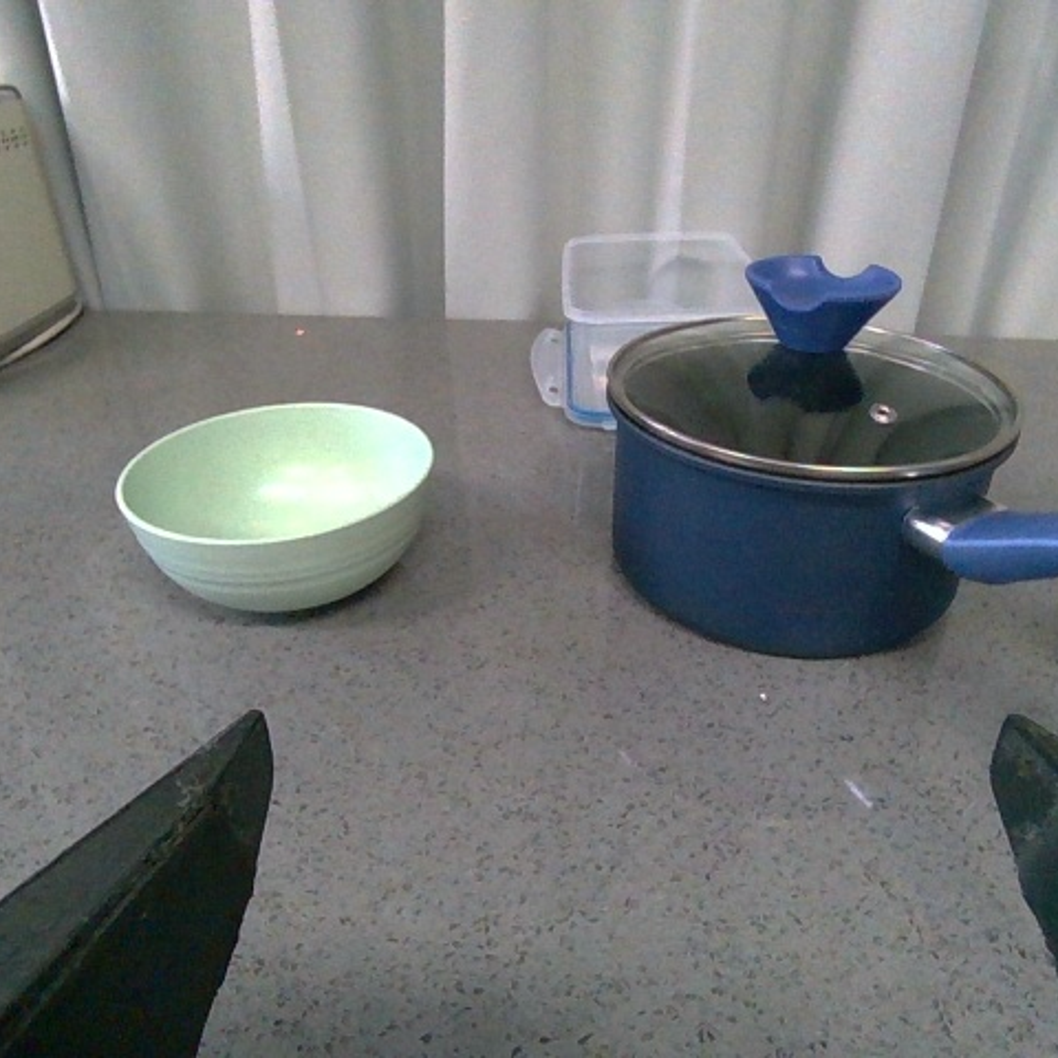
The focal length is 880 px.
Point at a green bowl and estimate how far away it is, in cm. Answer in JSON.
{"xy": [274, 508], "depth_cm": 42.9}
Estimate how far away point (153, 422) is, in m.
0.566
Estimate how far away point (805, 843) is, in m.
0.277
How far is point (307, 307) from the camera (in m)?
0.760
